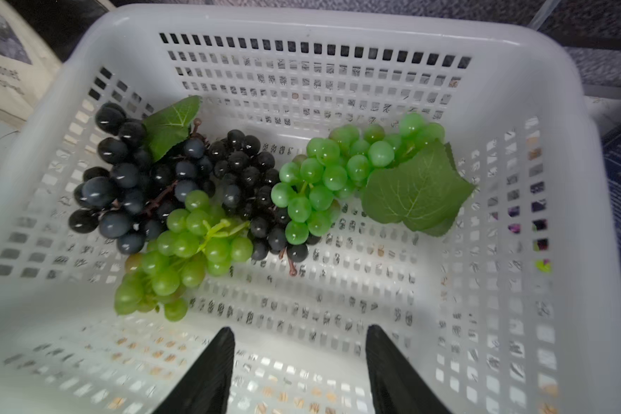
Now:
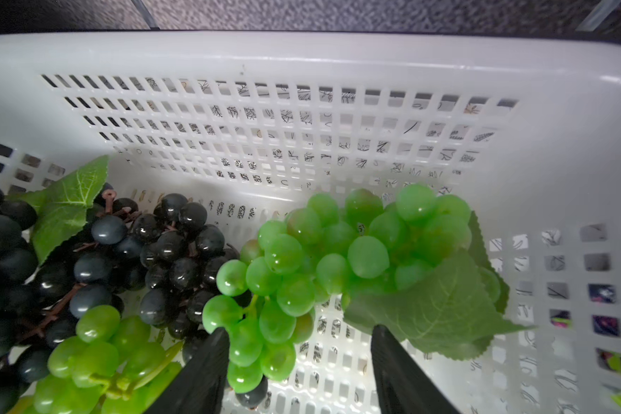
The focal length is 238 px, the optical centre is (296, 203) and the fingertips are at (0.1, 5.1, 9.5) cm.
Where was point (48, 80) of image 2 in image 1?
[163, 37]
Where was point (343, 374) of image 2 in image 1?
[356, 257]
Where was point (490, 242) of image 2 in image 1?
[457, 161]
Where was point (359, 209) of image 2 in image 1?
[373, 134]
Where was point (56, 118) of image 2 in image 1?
[156, 68]
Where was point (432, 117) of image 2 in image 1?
[422, 70]
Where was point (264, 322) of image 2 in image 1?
[313, 196]
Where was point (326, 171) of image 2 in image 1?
[347, 119]
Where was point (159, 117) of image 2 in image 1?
[235, 69]
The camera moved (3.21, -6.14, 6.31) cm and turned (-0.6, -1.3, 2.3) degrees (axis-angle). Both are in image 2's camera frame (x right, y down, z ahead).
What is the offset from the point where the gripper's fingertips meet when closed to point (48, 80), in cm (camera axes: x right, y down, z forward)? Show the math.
Match in image 1: (163, 37)
Lens distortion: small
With the camera's turn undone = (163, 37) rotated by (0.6, 1.3, -2.3) degrees = (163, 41)
Shift in x = 163 - 48 = 115 px
Pixels from centre = 163 - 296 = -133 px
Depth = (focal length · move right - pixels from centre · move ahead) / shift = (238 · 3.21 - (-133) · 6.31) / 115 = (763.98 - (-839.23)) / 115 = 1603.21 / 115 = 13.9 cm
Right of the camera ≈ -14.6 cm
Down from the camera ≈ -6.8 cm
From the fingertips = (right, down, depth) - fingertips = (-14.6, -6.8, 13.9) - (0.1, 5.1, 9.5) = (-14.7, -11.9, 4.4) cm
Between the fingers? no
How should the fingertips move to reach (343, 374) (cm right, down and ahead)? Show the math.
Match in image 1: (356, 257)
Lens distortion: small
With the camera's turn undone = (356, 257) rotated by (0.6, 1.3, -2.3) degrees = (364, 252)
Shift in y = 252 - 374 = -122 px
Pixels from centre = 252 - 203 = 49 px
Depth = (focal length · move down - pixels from centre · move ahead) / shift = (238 · (-6.14) - 49 · 6.31) / (-122) = (-1461.32 - 309.19) / (-122) = -1770.51 / (-122) = 14.5 cm
Right of the camera ≈ 2.9 cm
Down from the camera ≈ 9.7 cm
From the fingertips = (right, down, depth) - fingertips = (2.9, 9.7, 14.5) - (0.1, 5.1, 9.5) = (2.8, 4.6, 5.0) cm
Between the fingers? no
